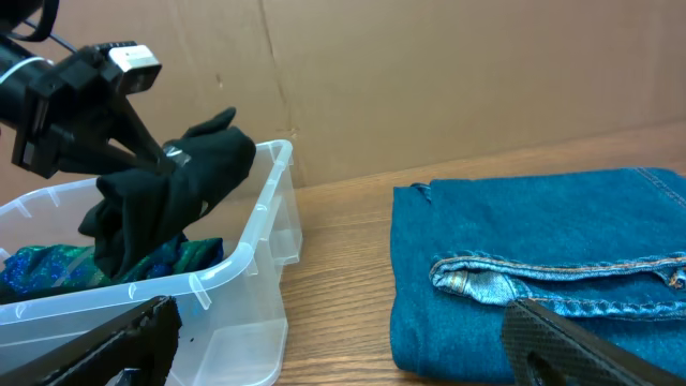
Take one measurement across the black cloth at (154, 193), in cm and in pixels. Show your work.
Physical span ~ 16.0 cm
Edge pixels: (95, 237), (240, 132)
Span in the image = sqrt((240 - 95)**2 + (237 - 132)**2) = 179 px
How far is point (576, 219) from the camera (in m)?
0.33
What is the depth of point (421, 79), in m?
0.56
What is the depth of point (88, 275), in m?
0.39
